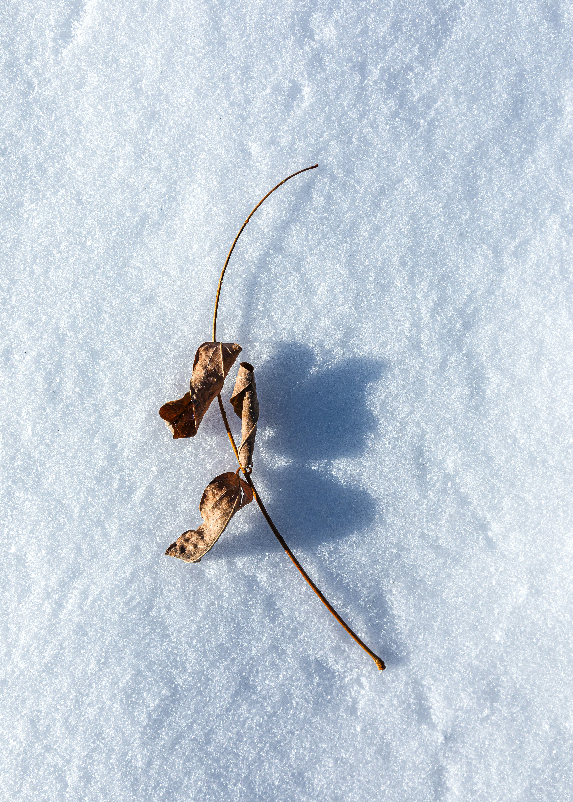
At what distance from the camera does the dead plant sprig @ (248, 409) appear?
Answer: Looks like 27cm.
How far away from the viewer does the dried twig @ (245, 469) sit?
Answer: 27cm, roughly.
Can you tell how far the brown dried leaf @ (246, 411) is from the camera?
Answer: Maybe 27cm.
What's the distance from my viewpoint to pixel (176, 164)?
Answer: Depth: 29cm.
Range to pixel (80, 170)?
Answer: I'd say 29cm.
